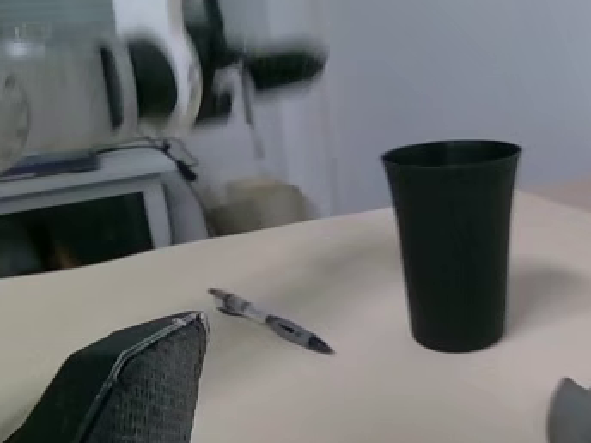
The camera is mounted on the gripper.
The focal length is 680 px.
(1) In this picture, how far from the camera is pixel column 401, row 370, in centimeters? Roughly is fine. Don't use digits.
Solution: thirty-eight centimetres
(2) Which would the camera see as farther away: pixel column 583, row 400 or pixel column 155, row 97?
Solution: pixel column 155, row 97
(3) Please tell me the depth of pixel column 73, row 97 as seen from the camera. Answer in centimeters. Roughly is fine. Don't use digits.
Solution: thirty-six centimetres
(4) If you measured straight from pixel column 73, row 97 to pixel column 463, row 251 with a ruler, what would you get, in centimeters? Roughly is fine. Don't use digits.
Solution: twenty-two centimetres
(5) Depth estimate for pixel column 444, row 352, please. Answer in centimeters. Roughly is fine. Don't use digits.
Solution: thirty-nine centimetres
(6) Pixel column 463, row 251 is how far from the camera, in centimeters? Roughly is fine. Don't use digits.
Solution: thirty-seven centimetres
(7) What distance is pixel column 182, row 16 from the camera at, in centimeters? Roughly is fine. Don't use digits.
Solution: thirty-eight centimetres
